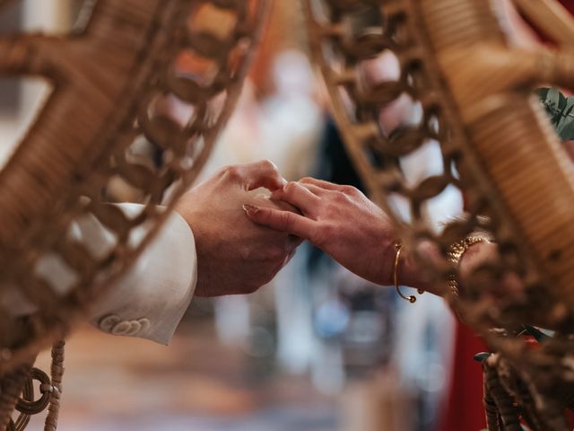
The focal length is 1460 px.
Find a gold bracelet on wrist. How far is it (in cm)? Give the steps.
Location: (459, 253)
Edges: (448, 288), (475, 232)
Apparent size = √((475 - 448)² + (288 - 232)²) = 62 px
Actual size ≈ 6.0 cm
Depth = focal length · actual size / apparent size = 1460 · 6.0 / 62 = 141.3 cm
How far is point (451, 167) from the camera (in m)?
1.081
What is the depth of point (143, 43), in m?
1.034
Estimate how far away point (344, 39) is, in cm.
106.6
